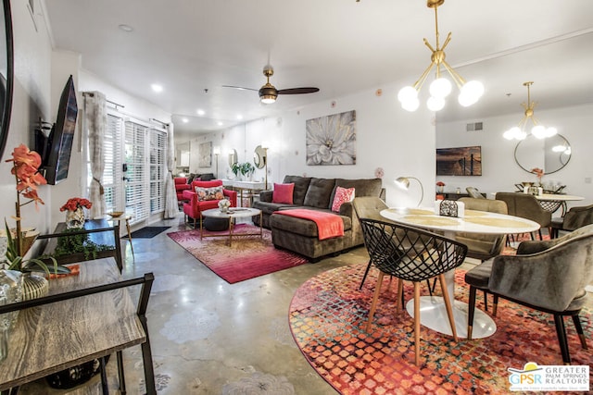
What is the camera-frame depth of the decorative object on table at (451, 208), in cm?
222.1
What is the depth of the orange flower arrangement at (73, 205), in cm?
256.9
